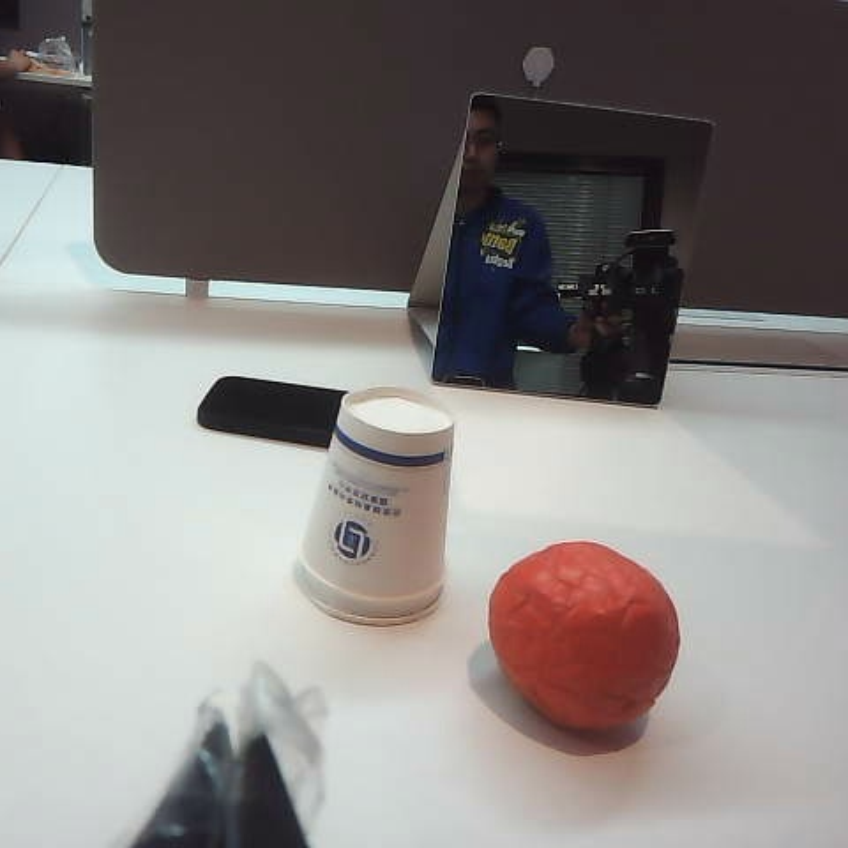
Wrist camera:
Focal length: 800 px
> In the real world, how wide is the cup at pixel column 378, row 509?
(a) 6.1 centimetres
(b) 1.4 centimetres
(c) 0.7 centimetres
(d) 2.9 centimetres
(a)
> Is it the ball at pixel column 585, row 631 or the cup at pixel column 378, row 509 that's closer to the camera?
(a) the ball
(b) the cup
(a)
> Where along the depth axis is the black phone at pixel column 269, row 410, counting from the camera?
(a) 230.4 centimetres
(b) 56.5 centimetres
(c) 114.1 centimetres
(b)
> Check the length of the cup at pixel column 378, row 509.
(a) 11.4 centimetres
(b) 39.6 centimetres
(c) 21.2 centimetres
(a)
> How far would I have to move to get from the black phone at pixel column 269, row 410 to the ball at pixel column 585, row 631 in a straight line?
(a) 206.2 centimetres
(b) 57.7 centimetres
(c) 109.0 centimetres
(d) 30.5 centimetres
(d)
